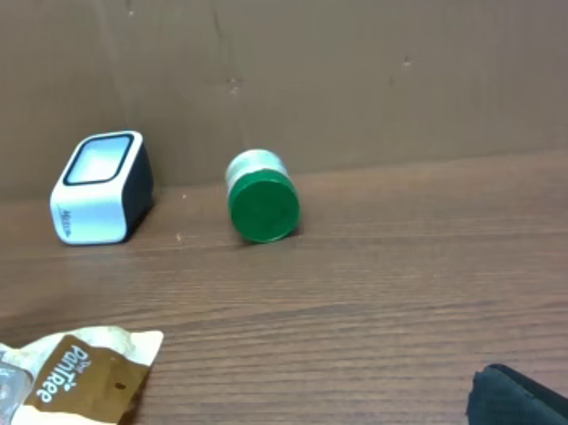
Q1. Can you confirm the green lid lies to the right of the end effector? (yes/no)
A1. Yes.

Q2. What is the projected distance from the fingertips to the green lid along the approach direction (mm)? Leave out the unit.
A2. 371

